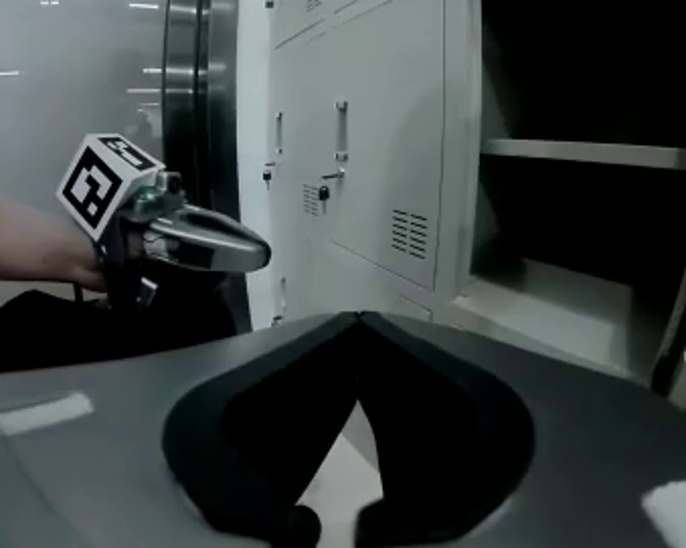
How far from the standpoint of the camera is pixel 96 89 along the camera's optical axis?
1.995 feet

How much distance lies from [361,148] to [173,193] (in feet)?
1.015

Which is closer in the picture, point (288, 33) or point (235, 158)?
point (288, 33)

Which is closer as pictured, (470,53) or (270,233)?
(470,53)

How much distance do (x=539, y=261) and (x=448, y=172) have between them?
0.842ft

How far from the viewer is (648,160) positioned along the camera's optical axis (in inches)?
7.77

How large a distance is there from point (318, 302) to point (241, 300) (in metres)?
0.335

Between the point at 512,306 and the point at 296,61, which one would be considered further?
the point at 296,61

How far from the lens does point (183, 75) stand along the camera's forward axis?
0.672 m

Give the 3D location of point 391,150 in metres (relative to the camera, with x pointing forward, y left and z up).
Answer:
(0.412, -0.070, 0.176)

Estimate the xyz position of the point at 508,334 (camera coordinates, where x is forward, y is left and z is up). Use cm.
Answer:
(34.1, -19.0, -7.9)

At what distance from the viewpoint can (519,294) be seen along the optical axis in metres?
0.390

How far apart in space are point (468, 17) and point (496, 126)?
0.148 m

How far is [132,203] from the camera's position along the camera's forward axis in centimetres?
21.9

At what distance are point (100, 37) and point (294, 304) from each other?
919 mm

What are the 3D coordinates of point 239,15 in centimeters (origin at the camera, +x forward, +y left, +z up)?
(62.0, 30.7, 68.3)

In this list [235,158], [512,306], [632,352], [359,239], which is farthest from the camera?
[235,158]

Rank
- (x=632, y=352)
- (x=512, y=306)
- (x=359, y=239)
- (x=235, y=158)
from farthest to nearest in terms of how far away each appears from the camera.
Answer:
(x=235, y=158), (x=359, y=239), (x=512, y=306), (x=632, y=352)

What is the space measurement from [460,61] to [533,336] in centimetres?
32.8

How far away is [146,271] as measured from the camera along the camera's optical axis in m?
0.245

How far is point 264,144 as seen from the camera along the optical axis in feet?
2.605

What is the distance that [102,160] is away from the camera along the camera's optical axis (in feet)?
0.647

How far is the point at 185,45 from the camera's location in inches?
25.04
